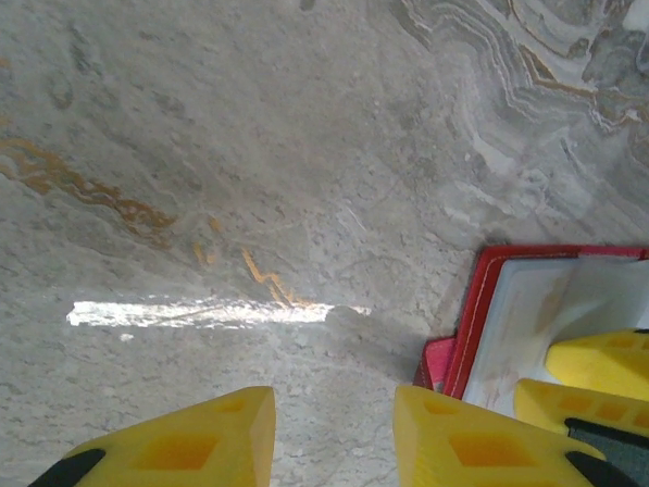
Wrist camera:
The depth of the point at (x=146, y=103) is 10.5 centimeters.
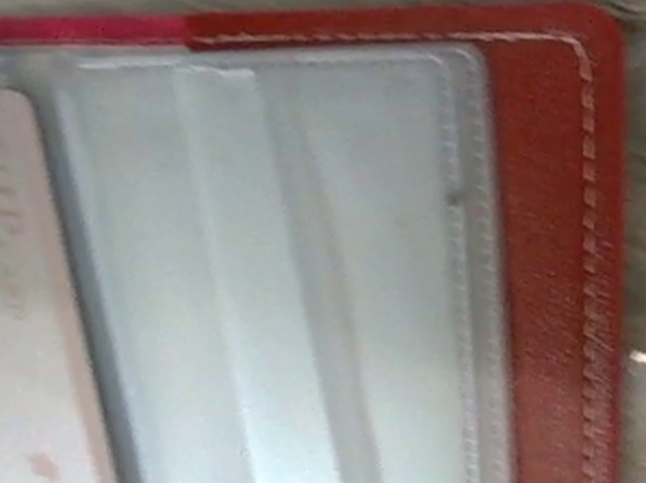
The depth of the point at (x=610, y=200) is 10.4 centimeters.
